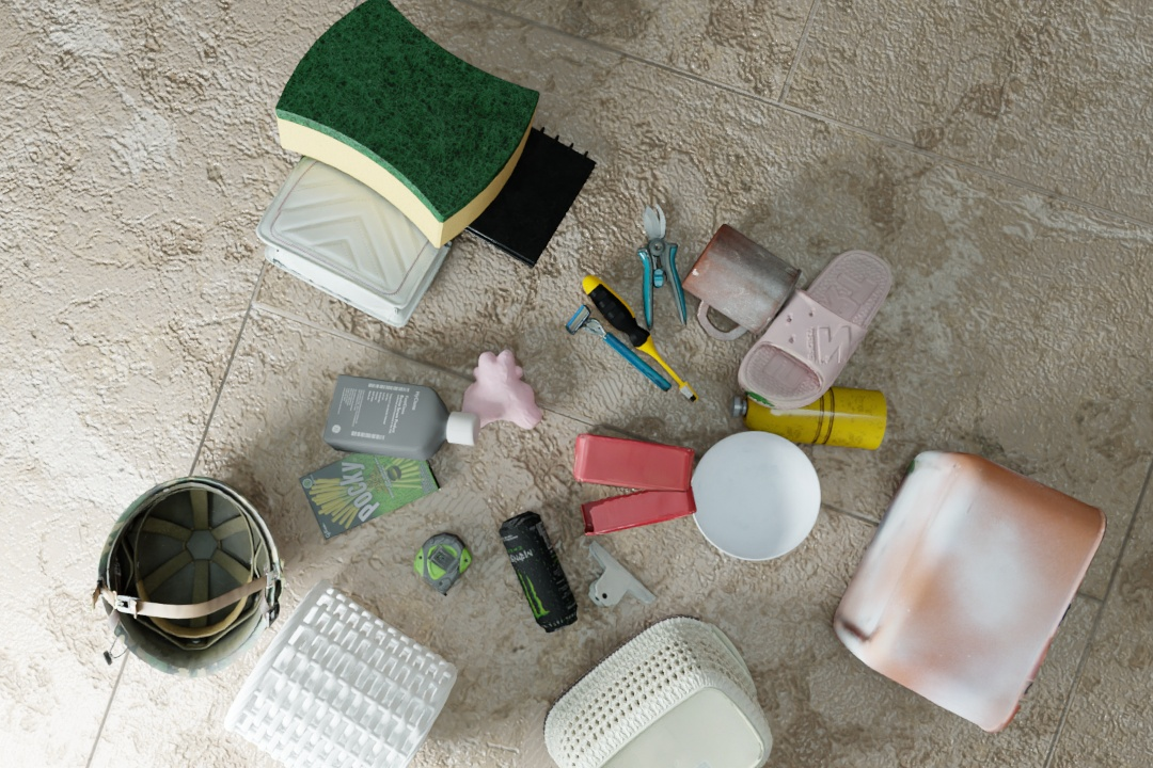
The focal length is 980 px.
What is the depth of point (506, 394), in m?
1.127
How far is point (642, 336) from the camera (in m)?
1.145
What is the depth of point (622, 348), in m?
1.154
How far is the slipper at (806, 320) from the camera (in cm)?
109.8
